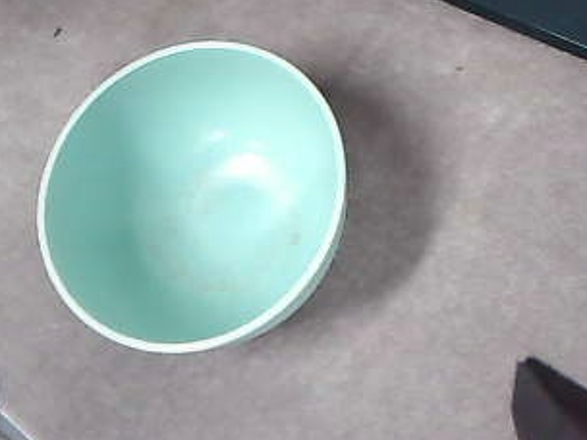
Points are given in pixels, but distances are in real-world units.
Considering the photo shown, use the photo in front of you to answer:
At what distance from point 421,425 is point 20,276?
189 mm

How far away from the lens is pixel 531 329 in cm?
32.4

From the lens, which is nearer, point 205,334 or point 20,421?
point 205,334

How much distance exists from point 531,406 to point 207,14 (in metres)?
0.324

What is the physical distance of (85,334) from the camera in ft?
1.223

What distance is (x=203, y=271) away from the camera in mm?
359

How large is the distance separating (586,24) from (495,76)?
4.0 centimetres

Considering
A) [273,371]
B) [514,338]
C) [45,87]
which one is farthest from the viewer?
[45,87]

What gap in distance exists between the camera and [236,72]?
347 millimetres

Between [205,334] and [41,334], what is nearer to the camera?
[205,334]

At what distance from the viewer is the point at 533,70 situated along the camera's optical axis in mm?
355

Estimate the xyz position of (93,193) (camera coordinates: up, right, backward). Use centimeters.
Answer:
(1.1, -8.1, -34.8)

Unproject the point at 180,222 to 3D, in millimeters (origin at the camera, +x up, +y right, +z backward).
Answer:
(-1, -48, -371)

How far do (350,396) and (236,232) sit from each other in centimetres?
8.2

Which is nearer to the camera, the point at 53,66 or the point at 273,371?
the point at 273,371

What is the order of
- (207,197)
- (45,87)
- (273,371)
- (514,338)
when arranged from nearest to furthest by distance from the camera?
(514,338)
(273,371)
(207,197)
(45,87)

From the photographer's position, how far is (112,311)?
1.048 feet

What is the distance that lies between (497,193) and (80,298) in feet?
0.537

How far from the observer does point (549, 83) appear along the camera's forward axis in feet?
1.151

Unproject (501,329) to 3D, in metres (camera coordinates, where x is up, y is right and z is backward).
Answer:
(-0.040, 0.076, -0.327)

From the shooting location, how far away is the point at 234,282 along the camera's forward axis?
0.354m

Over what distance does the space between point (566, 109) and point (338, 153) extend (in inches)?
3.99

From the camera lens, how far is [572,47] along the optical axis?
0.347 metres
